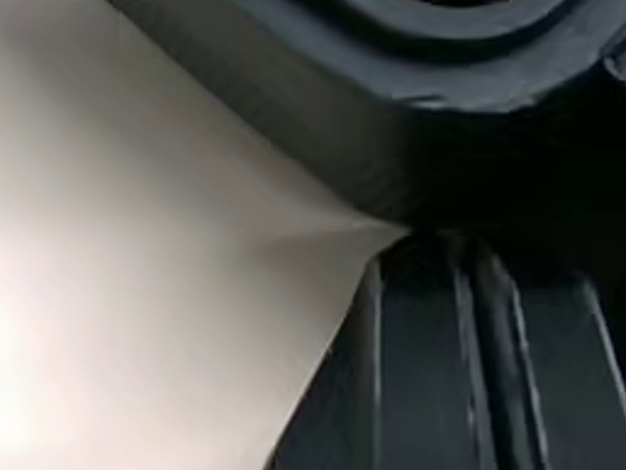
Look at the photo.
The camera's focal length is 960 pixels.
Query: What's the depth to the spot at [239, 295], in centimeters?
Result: 10.2 centimeters
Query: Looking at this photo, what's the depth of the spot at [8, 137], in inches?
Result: 4.6 inches
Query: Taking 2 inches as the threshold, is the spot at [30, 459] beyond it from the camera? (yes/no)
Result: Yes
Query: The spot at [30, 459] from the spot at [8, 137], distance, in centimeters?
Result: 3.8 centimeters
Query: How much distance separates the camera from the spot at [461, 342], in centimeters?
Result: 6.5 centimeters
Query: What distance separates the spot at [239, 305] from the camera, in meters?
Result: 0.101 meters
